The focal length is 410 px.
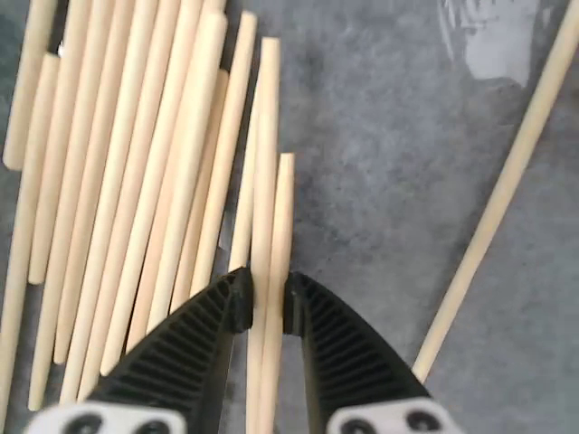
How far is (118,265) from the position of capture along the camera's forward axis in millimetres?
134

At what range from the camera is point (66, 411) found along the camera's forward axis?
0.236 ft

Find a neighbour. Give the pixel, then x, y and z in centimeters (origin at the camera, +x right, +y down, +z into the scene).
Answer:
(282,218), at (-0.5, 0.0, 12.0)

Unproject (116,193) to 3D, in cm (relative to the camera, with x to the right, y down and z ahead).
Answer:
(-5.7, -0.8, 12.7)

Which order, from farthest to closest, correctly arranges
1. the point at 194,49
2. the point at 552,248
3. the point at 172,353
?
the point at 552,248 → the point at 194,49 → the point at 172,353

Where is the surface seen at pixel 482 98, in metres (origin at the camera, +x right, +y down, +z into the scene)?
(0.055, -0.036, 0.124)

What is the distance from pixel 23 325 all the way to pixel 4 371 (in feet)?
0.065

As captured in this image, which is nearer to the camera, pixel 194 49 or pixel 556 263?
pixel 194 49

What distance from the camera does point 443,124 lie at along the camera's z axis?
12.6 cm

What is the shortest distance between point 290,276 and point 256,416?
0.053 metres

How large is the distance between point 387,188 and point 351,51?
0.140 feet

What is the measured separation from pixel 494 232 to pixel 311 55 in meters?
0.082

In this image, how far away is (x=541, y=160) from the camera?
0.427 feet

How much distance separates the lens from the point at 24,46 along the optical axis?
114 millimetres

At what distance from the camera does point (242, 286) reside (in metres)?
0.115

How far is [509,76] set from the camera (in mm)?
122

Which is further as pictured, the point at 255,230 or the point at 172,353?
the point at 255,230

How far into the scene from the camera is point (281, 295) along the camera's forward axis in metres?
0.126
